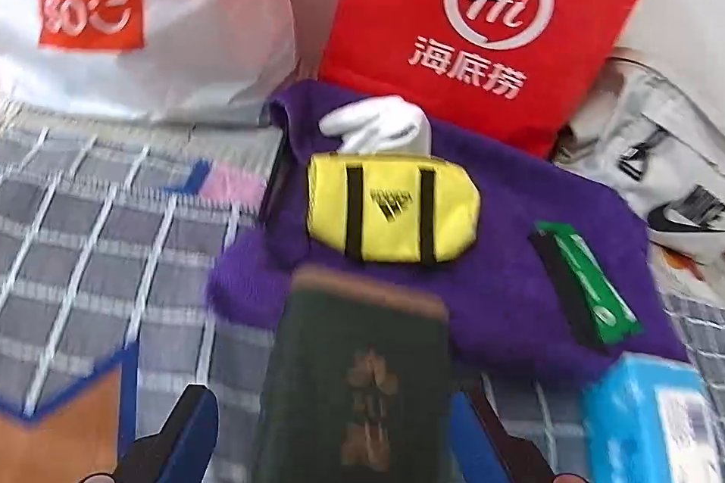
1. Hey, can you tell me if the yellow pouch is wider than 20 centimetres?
no
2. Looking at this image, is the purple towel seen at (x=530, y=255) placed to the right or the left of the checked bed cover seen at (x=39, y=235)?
right
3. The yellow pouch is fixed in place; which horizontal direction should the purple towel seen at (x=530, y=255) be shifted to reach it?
left
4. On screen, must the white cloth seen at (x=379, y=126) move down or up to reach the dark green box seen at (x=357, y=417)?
down
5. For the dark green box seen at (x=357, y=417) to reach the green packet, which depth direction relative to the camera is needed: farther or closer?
farther
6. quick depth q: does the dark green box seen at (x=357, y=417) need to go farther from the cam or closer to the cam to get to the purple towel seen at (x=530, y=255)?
farther
